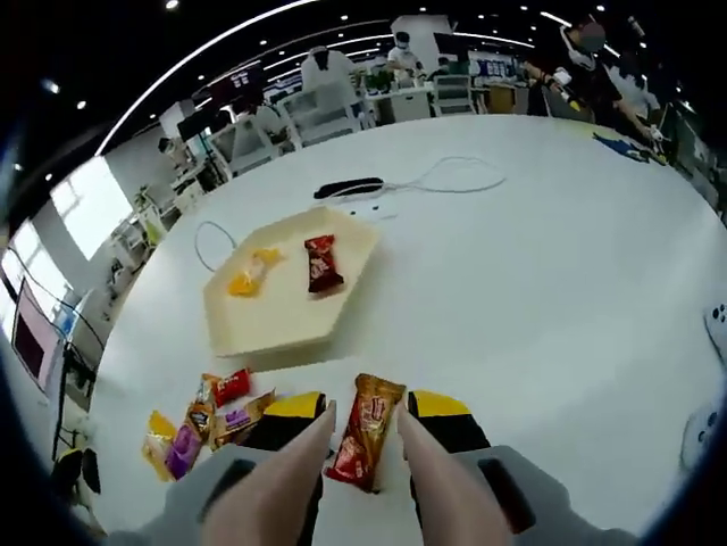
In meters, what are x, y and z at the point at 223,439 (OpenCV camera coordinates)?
(-0.115, 0.126, 0.134)

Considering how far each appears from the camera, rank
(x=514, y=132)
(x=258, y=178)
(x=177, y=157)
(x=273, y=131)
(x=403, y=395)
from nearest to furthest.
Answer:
(x=403, y=395) < (x=514, y=132) < (x=258, y=178) < (x=273, y=131) < (x=177, y=157)

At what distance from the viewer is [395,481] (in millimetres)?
114

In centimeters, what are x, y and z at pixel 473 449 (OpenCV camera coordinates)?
(3.4, 5.4, 5.7)

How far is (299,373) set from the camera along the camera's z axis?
186 mm

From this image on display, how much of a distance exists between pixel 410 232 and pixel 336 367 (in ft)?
0.56

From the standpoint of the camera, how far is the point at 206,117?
231.1cm

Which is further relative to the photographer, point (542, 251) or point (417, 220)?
point (417, 220)

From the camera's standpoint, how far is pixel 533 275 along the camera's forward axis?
0.625ft

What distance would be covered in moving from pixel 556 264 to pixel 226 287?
37.9cm

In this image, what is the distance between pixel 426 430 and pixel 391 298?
14.9cm

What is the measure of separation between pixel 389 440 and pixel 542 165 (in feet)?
1.64

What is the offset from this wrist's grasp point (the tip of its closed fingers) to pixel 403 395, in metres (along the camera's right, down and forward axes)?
(0.014, 0.023, 0.024)

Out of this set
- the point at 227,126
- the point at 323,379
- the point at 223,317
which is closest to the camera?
the point at 323,379

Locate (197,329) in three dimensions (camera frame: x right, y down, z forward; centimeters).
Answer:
(-22.4, 6.3, 25.4)

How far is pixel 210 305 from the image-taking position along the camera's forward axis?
0.783 feet

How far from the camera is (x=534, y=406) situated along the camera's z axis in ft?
0.39

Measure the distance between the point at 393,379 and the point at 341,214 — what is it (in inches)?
7.71

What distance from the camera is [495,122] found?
0.58 meters

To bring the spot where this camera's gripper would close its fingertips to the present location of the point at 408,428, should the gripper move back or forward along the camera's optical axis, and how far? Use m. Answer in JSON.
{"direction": "back", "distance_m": 0.046}

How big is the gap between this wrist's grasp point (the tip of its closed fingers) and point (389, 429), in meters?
0.05

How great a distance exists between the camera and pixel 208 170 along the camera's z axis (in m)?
2.93

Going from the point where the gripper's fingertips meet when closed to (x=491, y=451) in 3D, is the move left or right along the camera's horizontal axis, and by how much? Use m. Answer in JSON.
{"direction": "right", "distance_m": 0.027}

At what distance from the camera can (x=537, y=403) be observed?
0.12 metres

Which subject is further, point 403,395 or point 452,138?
point 452,138
